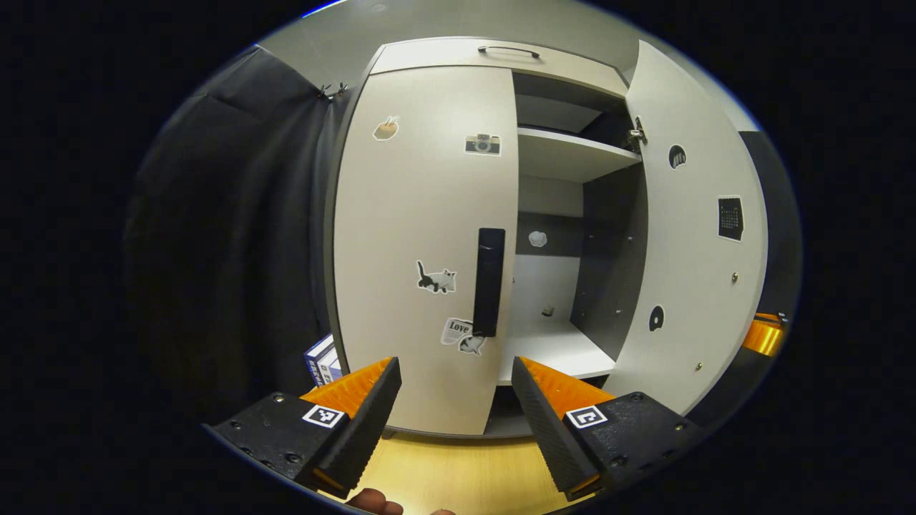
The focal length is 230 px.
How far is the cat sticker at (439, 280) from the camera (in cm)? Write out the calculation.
Actual span ≈ 4.8 cm
Endpoints: (419, 274), (454, 285)
Span in the image = √((454 − 419)² + (285 − 274)²) = 37 px
Depth = focal length × actual span ÷ span in the image = 230 × 4.8 ÷ 37 = 29.8 cm
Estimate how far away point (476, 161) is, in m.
0.271
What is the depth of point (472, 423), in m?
0.346
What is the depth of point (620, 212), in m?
0.381
